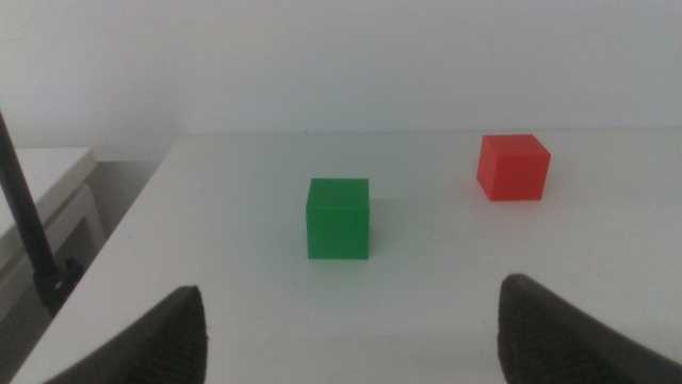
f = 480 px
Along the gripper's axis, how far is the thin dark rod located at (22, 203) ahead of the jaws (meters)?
0.250 metres

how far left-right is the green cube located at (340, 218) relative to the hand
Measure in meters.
Left: 0.004 metres

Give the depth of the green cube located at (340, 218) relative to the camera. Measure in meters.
0.386 metres

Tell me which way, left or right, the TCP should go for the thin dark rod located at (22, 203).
Left

